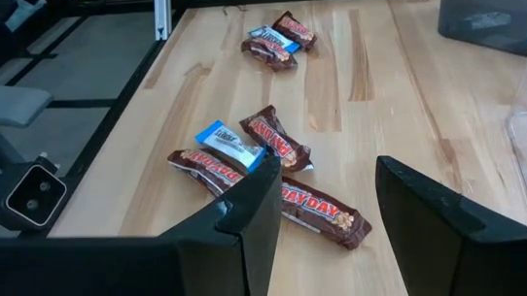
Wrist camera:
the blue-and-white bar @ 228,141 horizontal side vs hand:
Left
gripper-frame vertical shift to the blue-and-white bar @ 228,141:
Down 0.079 m
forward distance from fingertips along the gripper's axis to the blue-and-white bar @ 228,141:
0.200 m
